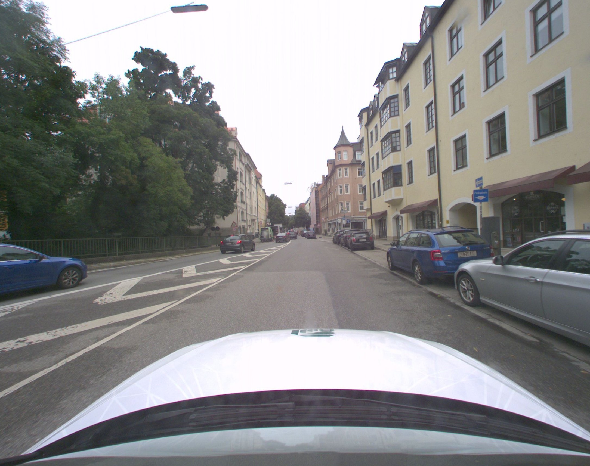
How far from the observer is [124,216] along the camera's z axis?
22095 mm

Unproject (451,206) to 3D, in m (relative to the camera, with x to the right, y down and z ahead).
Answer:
(9.92, -1.67, 16.09)

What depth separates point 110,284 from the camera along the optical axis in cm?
878

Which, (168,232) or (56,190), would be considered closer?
(56,190)

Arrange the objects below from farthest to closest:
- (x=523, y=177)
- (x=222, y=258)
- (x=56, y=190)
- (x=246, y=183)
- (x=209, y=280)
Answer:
(x=246, y=183), (x=222, y=258), (x=56, y=190), (x=523, y=177), (x=209, y=280)

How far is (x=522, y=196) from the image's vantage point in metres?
11.3

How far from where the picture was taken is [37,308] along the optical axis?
5970 millimetres

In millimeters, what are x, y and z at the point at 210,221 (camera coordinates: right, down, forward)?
(-10324, -1370, 33193)

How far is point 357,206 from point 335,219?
7377mm

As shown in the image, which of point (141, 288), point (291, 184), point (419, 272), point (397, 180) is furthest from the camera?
point (291, 184)

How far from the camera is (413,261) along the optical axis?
7.33 m

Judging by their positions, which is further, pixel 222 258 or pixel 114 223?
pixel 114 223

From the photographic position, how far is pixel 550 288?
10.3 ft

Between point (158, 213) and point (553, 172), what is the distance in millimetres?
27327

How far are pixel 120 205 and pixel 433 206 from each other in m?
24.7

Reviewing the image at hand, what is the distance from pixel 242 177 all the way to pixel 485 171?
156 feet

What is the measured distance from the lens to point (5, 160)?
431 inches

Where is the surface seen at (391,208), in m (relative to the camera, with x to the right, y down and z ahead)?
(9.97, -2.48, 26.58)

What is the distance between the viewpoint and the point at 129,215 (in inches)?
856

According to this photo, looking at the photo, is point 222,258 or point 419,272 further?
point 222,258

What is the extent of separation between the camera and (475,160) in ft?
45.0

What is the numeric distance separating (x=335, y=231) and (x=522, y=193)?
47.6 m

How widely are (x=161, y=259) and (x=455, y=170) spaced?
750 inches
